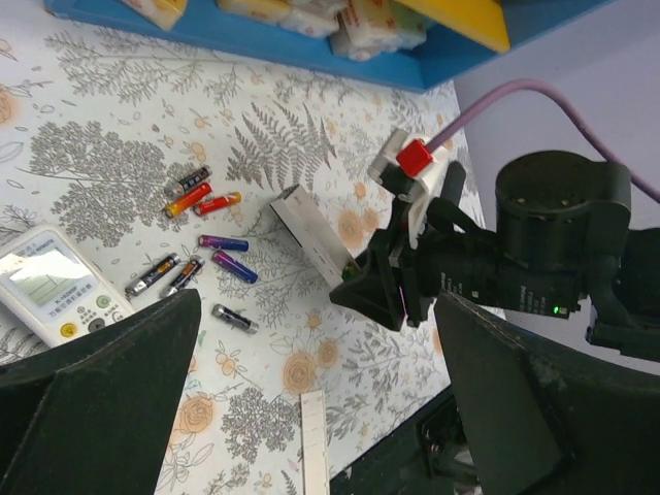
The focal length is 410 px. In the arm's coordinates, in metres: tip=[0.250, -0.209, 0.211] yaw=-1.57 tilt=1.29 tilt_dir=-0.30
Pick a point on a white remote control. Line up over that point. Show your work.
White remote control: at (52, 288)
Where the gripper would land: (121, 330)
Offset right in the image ≈ -0.051 m
Offset up in the image ≈ 0.020 m
Image right, in the arm's axes = (cos(yaw), sin(yaw)) = (cos(-1.57), sin(-1.57)) = (0.001, -1.000)
Image up, in the arm's axes = (-sin(yaw), cos(yaw)) = (1.000, 0.001)
Move = offset right × image right + offset up × image up = -0.051 × (0.001, -1.000) + 0.020 × (1.000, 0.001) = (0.020, 0.051) m
Goal = tip + move = (0.250, -0.209) + (0.020, 0.051) = (0.270, -0.158) m
Distance to move = √(0.020² + 0.051²) = 0.055 m
Lined up before moving (within 0.02 m)? 0.055 ≥ 0.02, so no
